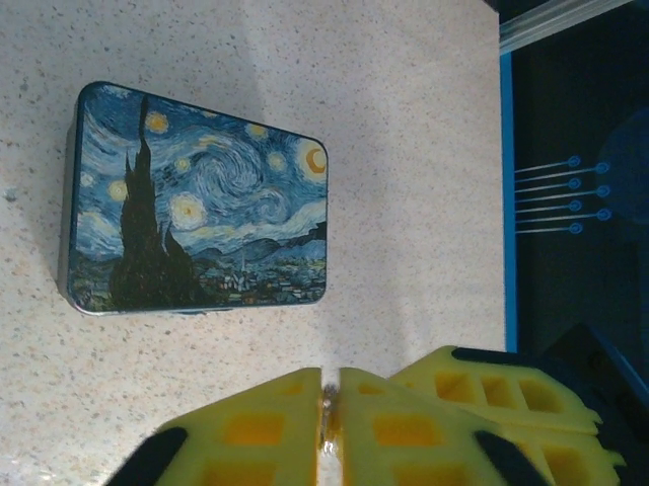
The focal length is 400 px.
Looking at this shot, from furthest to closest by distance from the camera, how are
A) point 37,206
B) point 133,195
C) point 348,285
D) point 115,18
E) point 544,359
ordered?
point 348,285 > point 115,18 > point 37,206 > point 133,195 > point 544,359

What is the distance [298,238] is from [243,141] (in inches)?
3.13

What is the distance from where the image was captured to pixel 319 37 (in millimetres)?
419

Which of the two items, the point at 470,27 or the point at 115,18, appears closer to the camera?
the point at 115,18

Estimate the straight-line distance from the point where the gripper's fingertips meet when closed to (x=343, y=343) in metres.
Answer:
0.333

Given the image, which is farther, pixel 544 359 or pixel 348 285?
pixel 348 285

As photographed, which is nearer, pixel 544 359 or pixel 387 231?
pixel 544 359

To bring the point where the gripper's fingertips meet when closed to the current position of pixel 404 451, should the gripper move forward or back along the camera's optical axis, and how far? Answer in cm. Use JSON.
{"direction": "back", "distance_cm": 3.5}

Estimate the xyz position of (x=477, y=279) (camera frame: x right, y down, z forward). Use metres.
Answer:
(0.231, 0.057, 0.595)

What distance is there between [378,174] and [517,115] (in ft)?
1.356

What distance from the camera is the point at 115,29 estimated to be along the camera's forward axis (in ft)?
0.950

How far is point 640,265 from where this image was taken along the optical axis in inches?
22.20

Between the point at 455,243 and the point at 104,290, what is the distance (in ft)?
1.534

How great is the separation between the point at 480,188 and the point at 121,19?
1.699ft

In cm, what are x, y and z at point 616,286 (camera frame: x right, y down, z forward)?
(43.6, 6.5, 58.4)

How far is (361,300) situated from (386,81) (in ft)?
0.884

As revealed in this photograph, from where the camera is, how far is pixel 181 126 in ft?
0.792

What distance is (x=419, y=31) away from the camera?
53.4cm

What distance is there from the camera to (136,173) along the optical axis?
22.4 centimetres

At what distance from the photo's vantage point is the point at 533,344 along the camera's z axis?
666 millimetres

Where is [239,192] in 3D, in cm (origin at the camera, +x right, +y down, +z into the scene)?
(-5.7, -3.3, 26.5)

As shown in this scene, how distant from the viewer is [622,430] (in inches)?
4.01

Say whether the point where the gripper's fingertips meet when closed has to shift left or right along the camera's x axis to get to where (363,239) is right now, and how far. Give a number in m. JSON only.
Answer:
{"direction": "right", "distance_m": 0.043}

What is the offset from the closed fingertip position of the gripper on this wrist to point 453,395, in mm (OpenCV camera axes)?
(34, 8, 15)

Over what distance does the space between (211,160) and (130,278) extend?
0.290 ft

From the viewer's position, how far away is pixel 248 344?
13.65 inches

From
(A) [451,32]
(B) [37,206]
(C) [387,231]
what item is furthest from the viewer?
(A) [451,32]
